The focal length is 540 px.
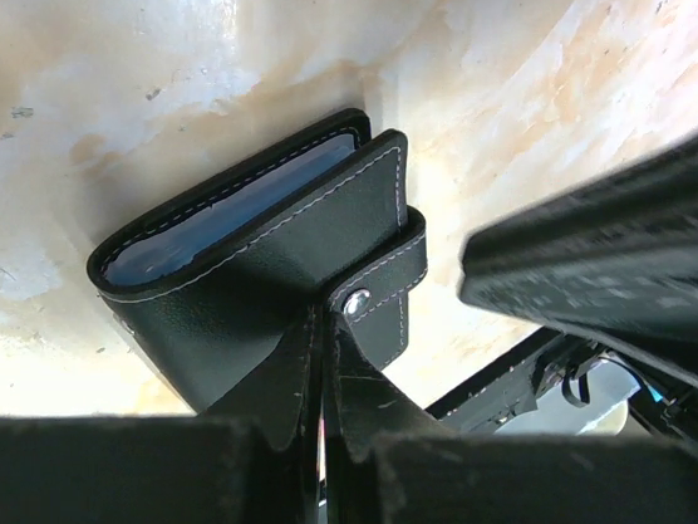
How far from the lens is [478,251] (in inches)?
4.17

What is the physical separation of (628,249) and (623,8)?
11.8cm

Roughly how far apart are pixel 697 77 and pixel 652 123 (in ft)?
0.080

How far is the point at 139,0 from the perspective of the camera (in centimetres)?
8.6

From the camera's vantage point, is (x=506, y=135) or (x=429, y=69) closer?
(x=429, y=69)

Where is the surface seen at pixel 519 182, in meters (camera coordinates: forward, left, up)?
(0.206, -0.063, 0.030)

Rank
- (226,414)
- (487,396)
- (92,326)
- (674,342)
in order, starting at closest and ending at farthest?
(226,414) → (674,342) → (92,326) → (487,396)

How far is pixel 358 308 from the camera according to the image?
158mm

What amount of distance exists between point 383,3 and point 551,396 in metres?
0.442

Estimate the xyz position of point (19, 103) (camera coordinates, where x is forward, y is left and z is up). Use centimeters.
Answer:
(8.6, 5.4, 2.6)

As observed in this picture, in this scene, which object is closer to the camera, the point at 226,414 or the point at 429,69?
the point at 226,414

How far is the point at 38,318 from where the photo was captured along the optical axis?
118 mm

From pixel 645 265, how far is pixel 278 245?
74 mm

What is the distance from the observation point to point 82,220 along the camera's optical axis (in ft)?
0.353

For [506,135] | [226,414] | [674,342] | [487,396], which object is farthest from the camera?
[487,396]

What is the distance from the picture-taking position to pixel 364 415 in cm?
8.0

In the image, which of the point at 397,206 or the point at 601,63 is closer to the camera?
the point at 397,206

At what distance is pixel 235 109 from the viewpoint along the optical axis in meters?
0.111

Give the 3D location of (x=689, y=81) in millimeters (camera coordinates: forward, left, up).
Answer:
(232, -142, 76)

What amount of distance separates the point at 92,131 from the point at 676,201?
9.8cm

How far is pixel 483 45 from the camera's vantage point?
143 mm

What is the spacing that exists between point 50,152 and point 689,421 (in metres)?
0.432

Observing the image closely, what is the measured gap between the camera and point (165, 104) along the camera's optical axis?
0.332 ft
